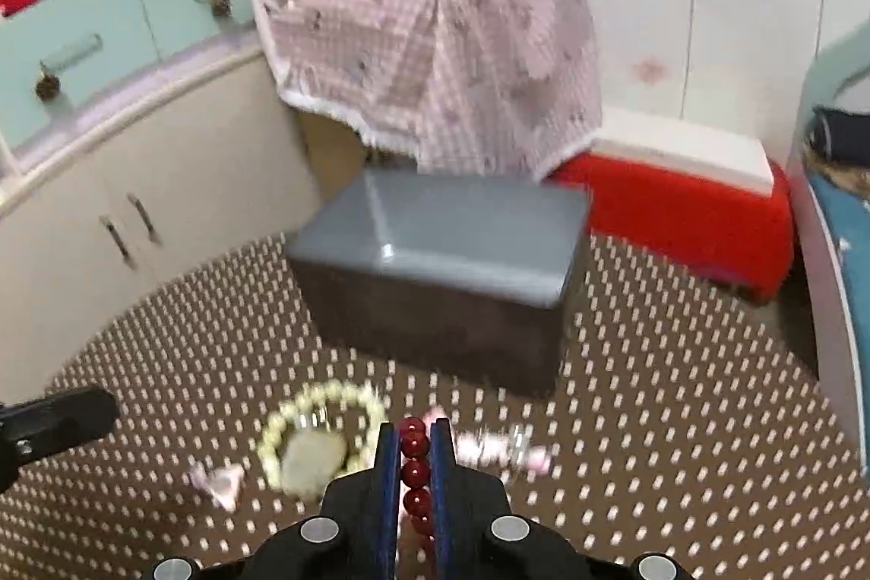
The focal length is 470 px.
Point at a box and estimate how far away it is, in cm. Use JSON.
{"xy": [459, 276], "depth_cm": 19.9}
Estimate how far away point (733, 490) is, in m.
0.172
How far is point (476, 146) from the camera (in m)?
0.804
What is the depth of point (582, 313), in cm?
26.6
